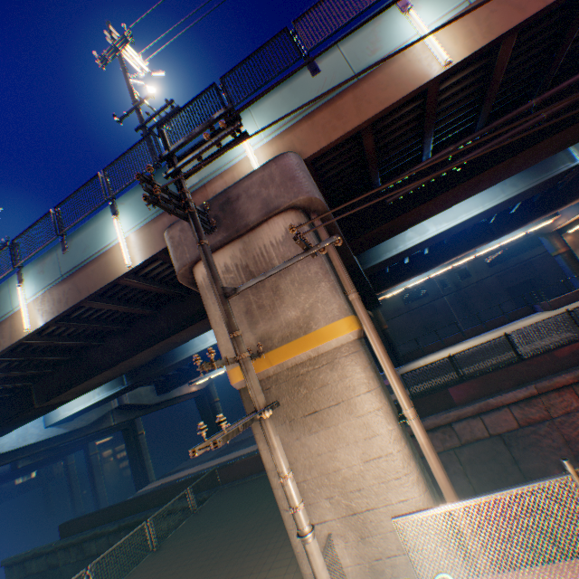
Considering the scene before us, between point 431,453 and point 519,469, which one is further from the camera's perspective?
point 519,469

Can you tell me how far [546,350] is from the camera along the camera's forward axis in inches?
489

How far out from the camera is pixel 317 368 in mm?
6133

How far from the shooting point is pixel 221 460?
2373cm

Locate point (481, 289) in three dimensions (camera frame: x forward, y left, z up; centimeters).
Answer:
(4169, -2768, 7)

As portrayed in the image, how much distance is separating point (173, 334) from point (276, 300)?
782cm

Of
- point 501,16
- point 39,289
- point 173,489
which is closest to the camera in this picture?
point 501,16

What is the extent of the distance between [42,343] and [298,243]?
498 inches

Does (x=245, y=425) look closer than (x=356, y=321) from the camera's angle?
Yes

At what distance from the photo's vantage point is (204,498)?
16.3 metres

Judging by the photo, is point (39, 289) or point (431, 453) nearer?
point (431, 453)

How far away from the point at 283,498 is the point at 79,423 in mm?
26127

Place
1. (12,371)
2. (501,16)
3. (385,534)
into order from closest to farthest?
(385,534) → (501,16) → (12,371)

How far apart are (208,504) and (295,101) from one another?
1756 cm

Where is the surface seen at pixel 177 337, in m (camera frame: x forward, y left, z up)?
(13.24, 5.11, -2.21)

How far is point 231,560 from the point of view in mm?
8625

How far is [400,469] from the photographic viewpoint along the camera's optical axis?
17.8 feet

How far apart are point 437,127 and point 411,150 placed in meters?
0.91

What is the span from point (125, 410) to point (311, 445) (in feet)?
102

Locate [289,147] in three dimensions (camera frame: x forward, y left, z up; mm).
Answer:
(7801, 12, 3839)

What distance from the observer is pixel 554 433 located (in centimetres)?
1170

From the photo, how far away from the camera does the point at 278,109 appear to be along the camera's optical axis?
8.02 metres

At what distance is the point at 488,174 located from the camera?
9586mm
